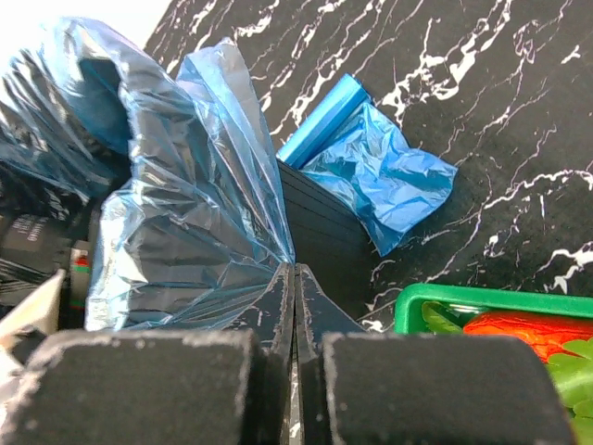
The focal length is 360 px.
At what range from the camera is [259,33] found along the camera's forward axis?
1.649 feet

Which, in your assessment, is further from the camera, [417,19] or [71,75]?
[417,19]

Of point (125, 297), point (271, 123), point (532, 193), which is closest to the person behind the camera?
point (125, 297)

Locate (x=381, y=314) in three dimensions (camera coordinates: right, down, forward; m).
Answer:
(0.078, 0.085, 0.350)

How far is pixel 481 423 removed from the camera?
30 mm

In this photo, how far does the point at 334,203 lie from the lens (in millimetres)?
342

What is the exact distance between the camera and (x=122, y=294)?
13.5cm

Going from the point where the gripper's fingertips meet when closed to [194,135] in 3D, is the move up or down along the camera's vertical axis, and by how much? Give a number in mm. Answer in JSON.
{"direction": "up", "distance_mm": 61}

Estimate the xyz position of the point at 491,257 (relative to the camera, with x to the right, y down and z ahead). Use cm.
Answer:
(16.2, 2.6, 30.6)

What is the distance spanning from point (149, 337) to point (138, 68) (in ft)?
0.519

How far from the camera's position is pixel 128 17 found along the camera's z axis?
64.5 centimetres

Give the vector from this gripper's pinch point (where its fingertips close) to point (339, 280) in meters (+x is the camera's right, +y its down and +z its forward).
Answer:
(0.036, 0.028, 0.169)

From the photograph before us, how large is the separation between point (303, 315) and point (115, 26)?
0.747 metres

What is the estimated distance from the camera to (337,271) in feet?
1.031

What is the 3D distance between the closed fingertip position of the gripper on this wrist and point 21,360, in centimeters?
12.1

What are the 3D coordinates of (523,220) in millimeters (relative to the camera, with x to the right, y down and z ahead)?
(184, -5, 297)

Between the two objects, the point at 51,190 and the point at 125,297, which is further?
the point at 51,190

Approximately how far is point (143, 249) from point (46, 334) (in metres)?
0.079

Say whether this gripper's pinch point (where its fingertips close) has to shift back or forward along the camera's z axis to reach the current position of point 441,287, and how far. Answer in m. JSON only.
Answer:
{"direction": "forward", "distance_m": 0.117}

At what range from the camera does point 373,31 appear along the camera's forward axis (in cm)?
40.3

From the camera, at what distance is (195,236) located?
0.517ft

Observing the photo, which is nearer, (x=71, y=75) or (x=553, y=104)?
(x=71, y=75)

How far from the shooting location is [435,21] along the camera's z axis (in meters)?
0.366

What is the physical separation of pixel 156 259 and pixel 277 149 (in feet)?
1.079

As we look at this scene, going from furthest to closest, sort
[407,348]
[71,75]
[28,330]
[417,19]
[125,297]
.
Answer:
1. [417,19]
2. [71,75]
3. [28,330]
4. [125,297]
5. [407,348]

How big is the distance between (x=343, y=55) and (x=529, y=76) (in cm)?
19.8

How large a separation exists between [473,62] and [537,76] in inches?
2.24
